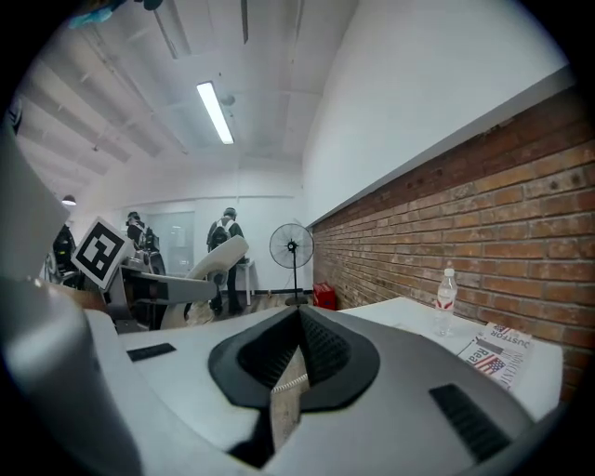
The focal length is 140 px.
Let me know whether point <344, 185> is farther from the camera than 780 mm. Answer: yes
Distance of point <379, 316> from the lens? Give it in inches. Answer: Its depth is about 20.7 in.
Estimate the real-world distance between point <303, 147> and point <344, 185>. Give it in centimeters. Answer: Straight line: 224.2 cm.
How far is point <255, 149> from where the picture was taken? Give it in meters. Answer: Estimated at 2.802 m.
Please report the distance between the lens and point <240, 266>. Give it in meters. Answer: It's about 2.368 m away.
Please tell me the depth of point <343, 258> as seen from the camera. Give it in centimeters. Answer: Estimated at 148.7 cm.
